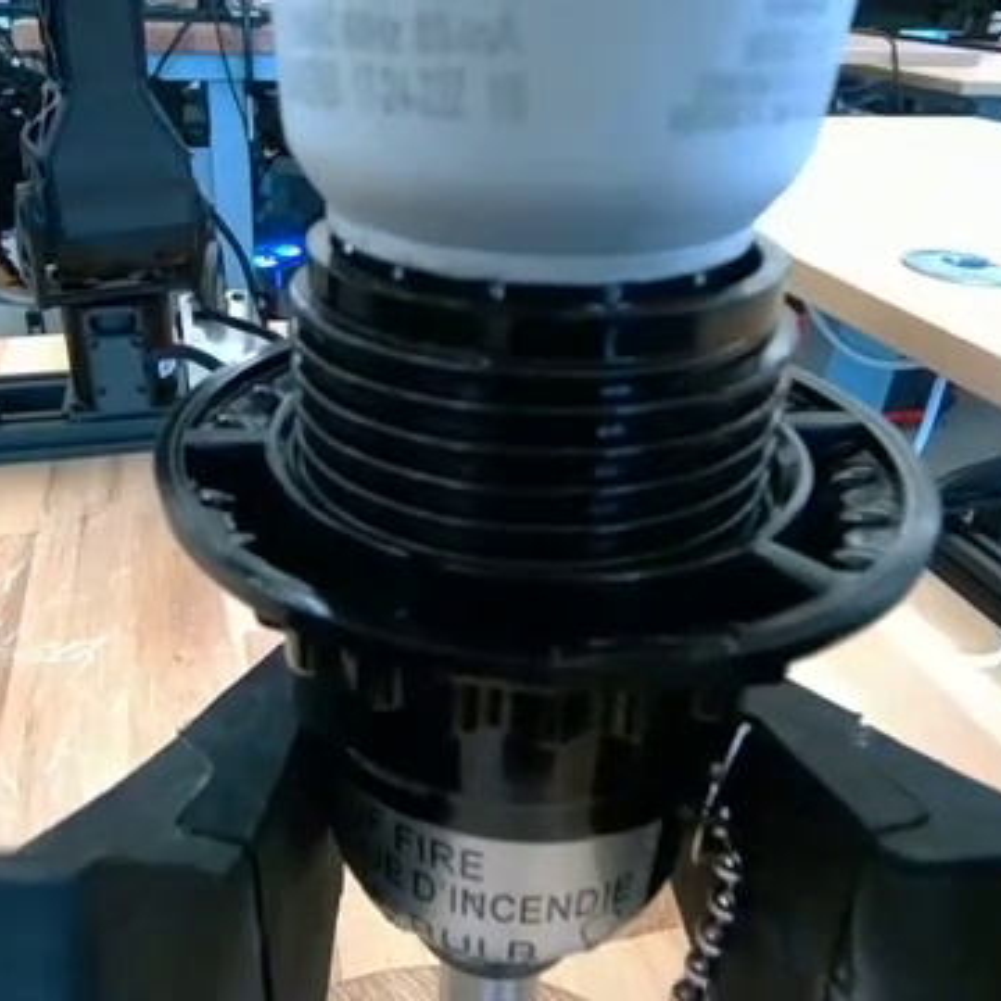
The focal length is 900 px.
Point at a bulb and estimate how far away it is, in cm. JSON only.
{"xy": [543, 140], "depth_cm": 5.6}
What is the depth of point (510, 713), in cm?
6.8
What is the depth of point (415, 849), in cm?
7.8
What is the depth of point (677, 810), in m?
0.080
